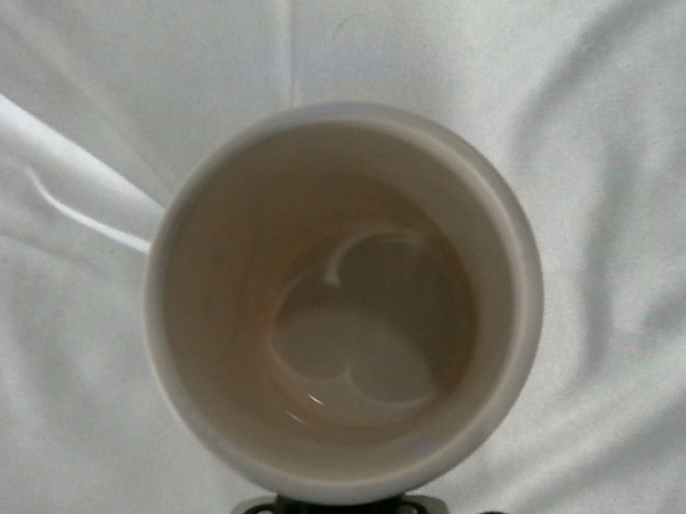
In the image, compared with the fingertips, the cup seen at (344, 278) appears higher.
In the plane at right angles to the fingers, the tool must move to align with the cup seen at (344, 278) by 0.3 centimetres left and 6.4 centimetres up.
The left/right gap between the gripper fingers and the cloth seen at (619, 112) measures 11.6 centimetres right.
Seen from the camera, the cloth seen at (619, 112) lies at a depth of 20.8 centimetres.
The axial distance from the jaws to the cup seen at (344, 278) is 3.8 centimetres.
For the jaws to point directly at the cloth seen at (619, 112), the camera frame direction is up.
